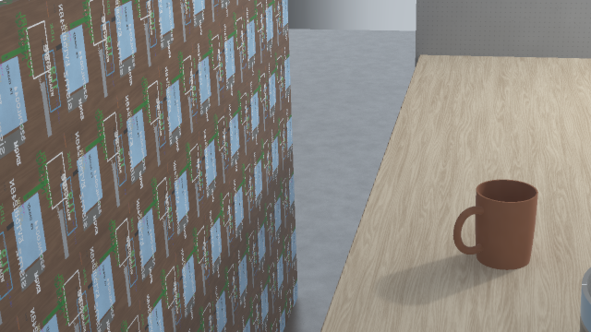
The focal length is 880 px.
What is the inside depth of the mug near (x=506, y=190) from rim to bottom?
89 millimetres
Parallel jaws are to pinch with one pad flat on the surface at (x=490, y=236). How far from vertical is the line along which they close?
87 degrees
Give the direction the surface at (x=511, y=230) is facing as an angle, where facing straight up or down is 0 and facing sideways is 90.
88 degrees
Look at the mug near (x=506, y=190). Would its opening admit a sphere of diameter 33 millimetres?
yep
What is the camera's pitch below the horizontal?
21 degrees
